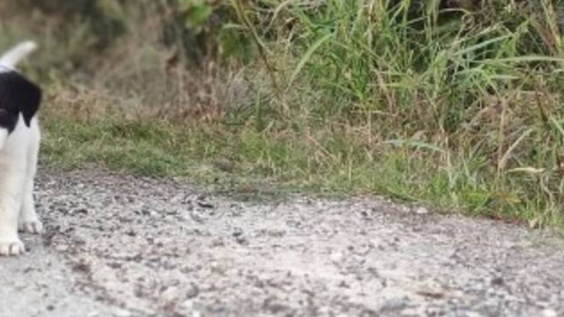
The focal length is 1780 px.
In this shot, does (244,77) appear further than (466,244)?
Yes

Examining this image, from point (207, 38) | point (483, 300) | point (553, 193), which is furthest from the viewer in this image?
point (207, 38)

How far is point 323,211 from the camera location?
16.9 ft

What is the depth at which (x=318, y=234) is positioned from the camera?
193 inches

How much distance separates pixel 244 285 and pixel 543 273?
2.51 feet

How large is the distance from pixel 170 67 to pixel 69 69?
8.56 ft

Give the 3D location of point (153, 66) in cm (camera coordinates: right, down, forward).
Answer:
(-66, -48, 919)

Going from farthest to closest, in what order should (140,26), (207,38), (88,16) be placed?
(88,16), (140,26), (207,38)

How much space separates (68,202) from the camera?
538cm

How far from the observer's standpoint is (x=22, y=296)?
4.26 meters

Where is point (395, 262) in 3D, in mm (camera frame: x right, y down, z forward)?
(292, 266, 4604)

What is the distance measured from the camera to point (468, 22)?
6.23 metres

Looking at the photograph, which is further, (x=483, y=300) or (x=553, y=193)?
(x=553, y=193)

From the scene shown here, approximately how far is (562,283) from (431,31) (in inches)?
75.6

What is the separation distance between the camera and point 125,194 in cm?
547

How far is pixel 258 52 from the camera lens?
21.6 feet

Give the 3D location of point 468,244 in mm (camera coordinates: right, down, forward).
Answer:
(499, 231, 4801)

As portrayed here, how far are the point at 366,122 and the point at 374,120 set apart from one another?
3cm

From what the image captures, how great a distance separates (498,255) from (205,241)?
0.78 m

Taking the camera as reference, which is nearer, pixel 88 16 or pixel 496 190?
pixel 496 190

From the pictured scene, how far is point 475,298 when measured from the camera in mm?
4292

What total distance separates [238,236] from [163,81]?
348 centimetres

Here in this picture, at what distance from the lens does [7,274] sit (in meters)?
4.48
